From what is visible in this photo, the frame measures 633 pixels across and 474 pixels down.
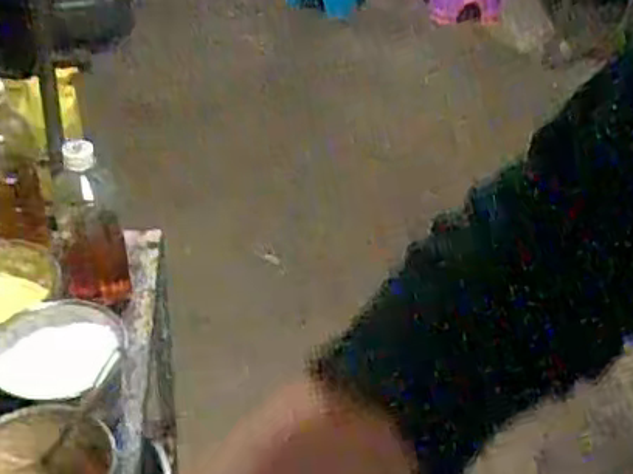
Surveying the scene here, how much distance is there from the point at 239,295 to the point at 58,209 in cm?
21.2

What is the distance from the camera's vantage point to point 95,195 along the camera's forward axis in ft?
2.836

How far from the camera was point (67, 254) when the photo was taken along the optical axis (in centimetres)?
88.1

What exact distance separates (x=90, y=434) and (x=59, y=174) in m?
0.259

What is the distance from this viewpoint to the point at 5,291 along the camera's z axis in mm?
848

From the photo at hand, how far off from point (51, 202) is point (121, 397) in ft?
0.730

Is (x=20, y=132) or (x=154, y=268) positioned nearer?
(x=20, y=132)

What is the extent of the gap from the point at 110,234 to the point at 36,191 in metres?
0.088

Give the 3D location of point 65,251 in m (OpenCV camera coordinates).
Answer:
(-0.250, 0.015, 0.888)

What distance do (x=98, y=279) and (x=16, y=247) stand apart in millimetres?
88

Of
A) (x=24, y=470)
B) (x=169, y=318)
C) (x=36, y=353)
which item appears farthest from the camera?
(x=169, y=318)

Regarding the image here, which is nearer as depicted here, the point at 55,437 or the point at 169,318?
the point at 55,437

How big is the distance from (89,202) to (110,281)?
9.0cm

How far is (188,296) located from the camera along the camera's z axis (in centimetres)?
92.9

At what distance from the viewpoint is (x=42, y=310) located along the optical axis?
0.777 m

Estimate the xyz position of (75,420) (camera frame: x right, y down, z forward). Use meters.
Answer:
(-0.191, 0.146, 0.704)

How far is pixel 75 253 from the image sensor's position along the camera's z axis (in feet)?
2.914

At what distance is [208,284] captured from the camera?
0.991 metres

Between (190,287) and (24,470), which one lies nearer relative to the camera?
(24,470)

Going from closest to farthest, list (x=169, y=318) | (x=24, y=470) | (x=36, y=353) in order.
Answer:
(x=24, y=470), (x=36, y=353), (x=169, y=318)

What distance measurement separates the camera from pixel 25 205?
0.872 metres

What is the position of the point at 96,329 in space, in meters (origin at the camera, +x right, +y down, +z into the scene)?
(-0.199, 0.084, 0.803)

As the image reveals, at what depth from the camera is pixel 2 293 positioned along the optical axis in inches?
33.39
